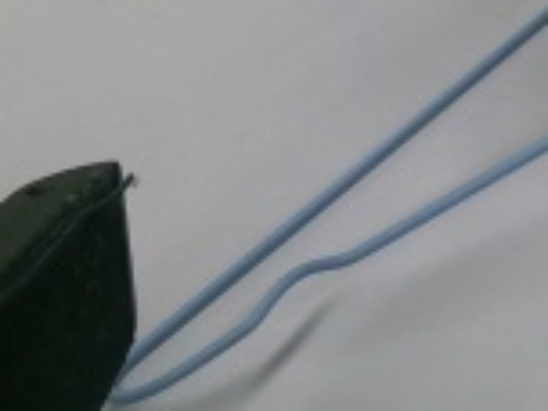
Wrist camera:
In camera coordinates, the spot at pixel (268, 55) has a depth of 343 mm.
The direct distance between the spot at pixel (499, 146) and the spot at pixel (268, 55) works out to 112 mm.
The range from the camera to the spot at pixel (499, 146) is 286 mm.
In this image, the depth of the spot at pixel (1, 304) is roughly 74 mm.
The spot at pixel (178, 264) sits 286 mm from the camera.
